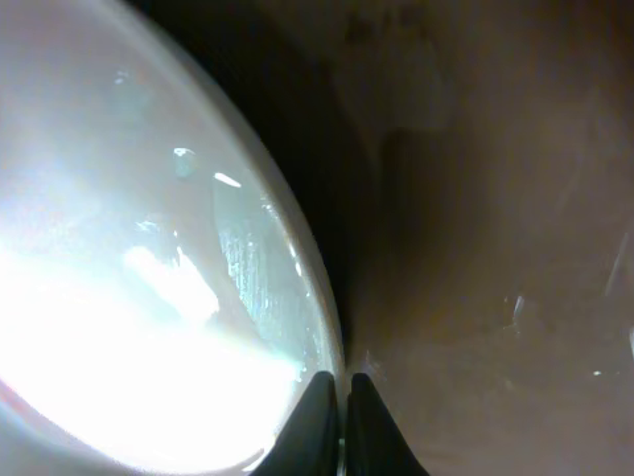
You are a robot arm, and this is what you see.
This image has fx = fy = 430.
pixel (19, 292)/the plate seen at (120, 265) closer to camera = the plate seen at (120, 265)
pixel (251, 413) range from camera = 0.125 m
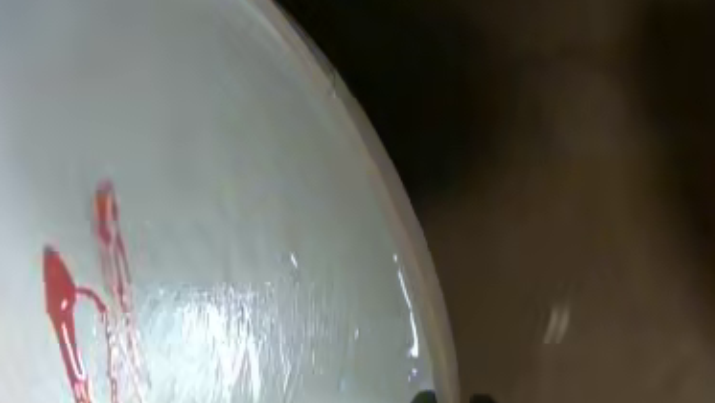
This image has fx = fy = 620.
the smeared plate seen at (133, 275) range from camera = 0.140 m
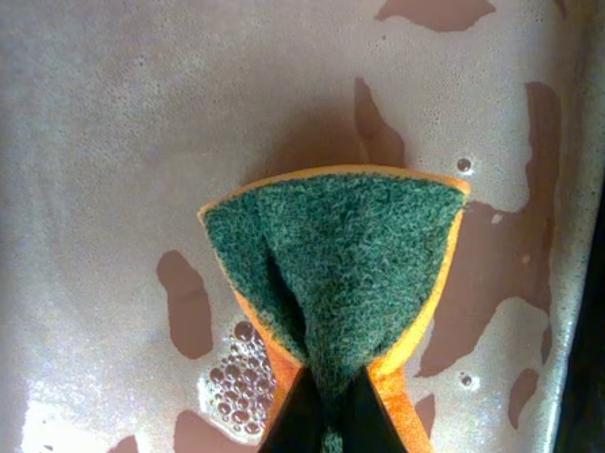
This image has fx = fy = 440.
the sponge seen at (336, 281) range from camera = 0.086 m
